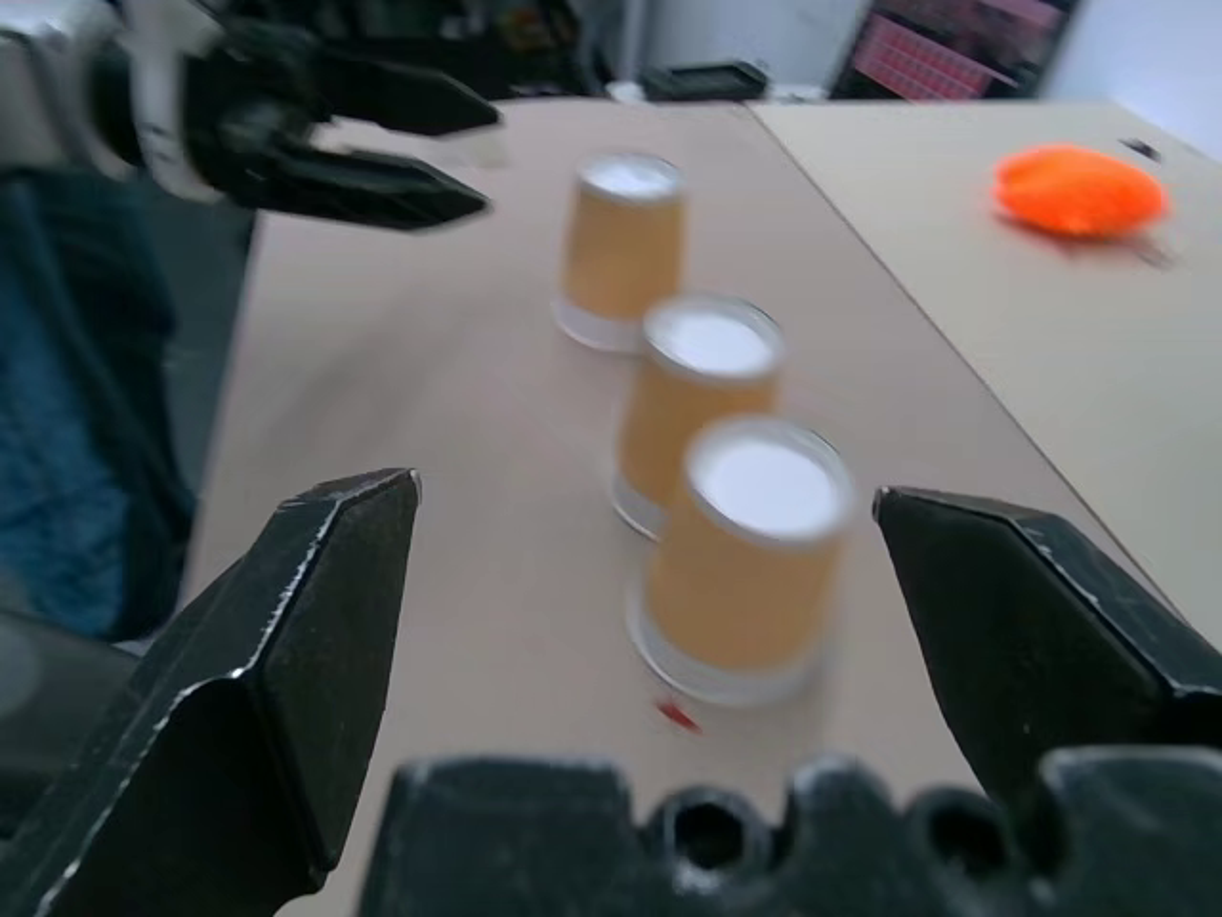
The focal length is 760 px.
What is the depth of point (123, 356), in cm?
80.3
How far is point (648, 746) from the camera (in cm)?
25.7
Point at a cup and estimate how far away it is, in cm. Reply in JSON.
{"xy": [732, 602], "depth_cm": 23.7}
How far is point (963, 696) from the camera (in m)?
0.082
